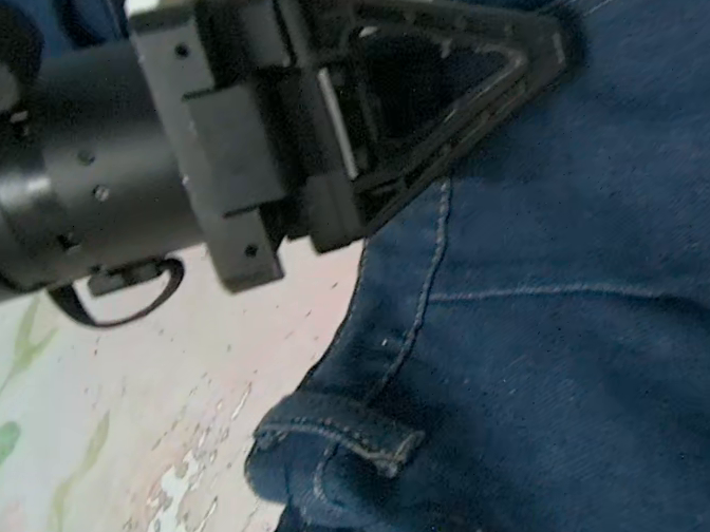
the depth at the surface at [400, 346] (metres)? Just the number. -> 0.249
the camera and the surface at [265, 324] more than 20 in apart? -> no
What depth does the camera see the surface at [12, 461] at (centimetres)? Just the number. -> 53.0
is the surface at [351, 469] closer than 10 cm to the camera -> no
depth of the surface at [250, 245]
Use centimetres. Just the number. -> 19.8
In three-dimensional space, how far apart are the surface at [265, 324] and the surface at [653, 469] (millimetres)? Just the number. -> 232
